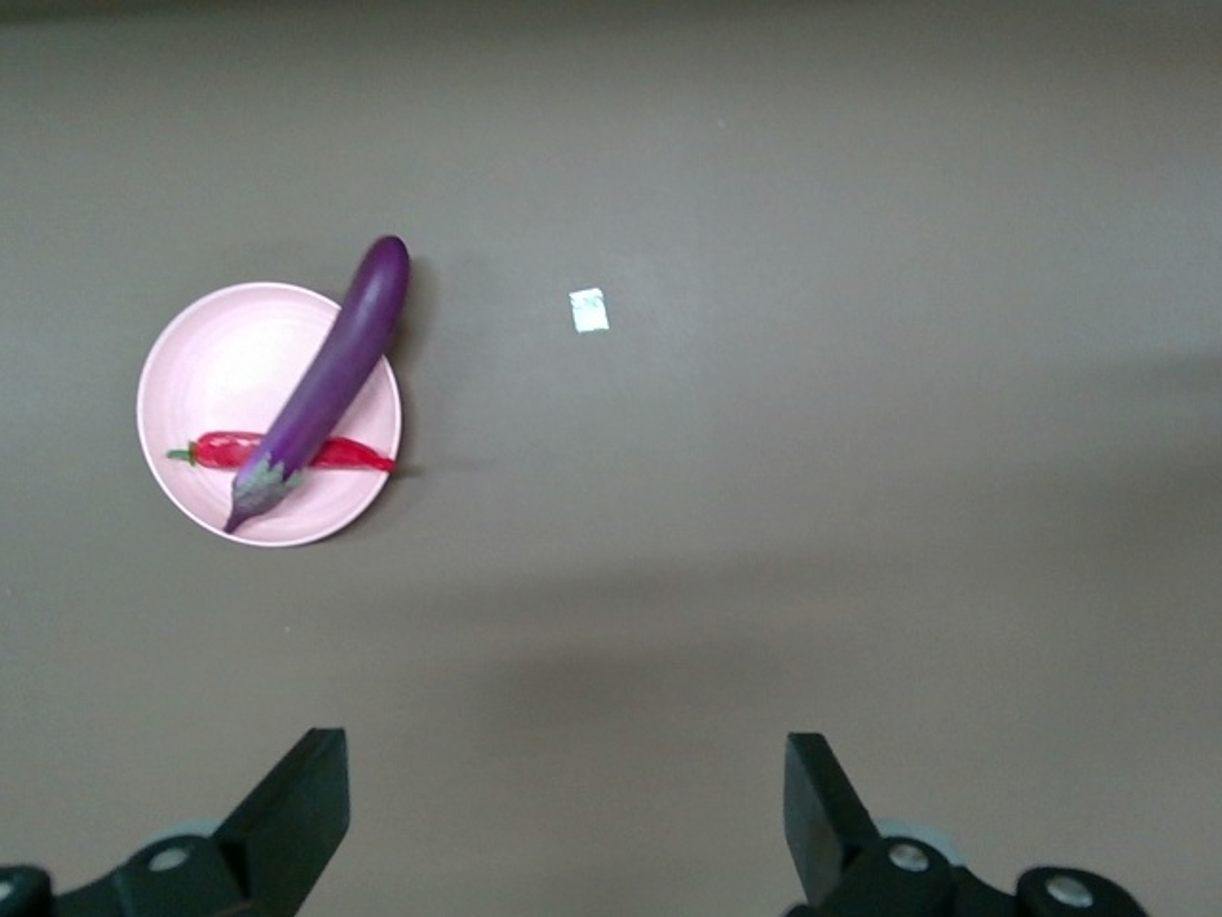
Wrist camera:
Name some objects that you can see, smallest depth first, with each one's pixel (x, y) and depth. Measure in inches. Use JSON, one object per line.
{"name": "purple eggplant", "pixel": [363, 329], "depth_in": 20.3}
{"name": "red chili pepper", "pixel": [212, 449], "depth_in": 21.2}
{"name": "pink plate", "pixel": [230, 360], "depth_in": 22.4}
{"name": "white square sticker", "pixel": [589, 308], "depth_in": 22.5}

